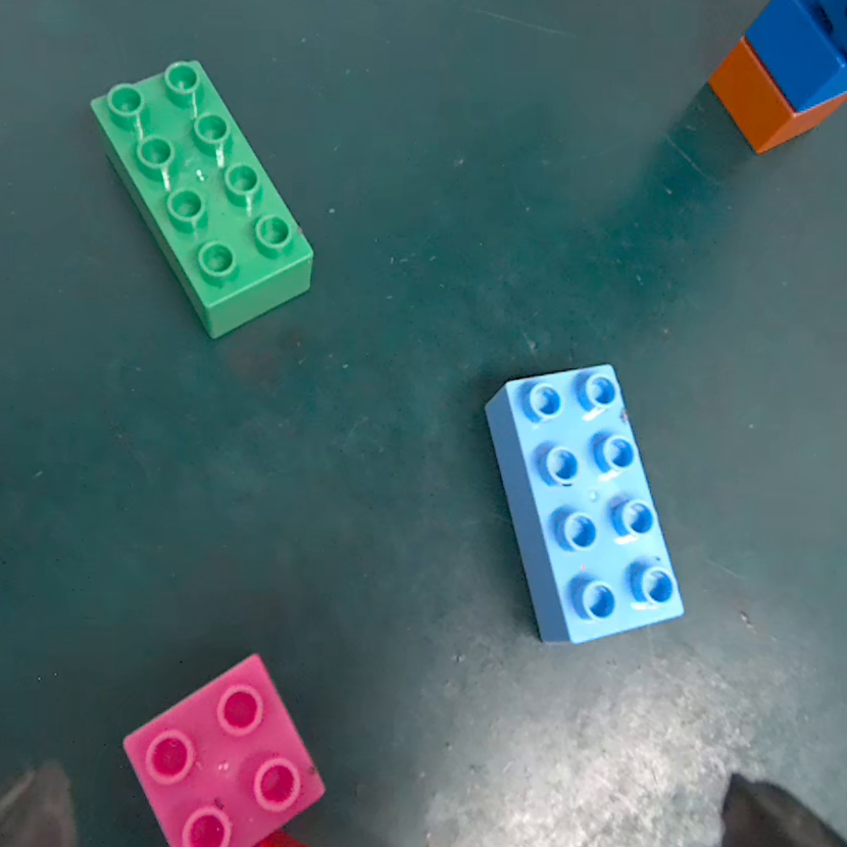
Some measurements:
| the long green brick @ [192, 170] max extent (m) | 0.07 |
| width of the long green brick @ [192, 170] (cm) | 3 |
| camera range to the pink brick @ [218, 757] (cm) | 14 |
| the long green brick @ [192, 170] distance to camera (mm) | 179 |
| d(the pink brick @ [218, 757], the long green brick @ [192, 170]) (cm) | 13 |
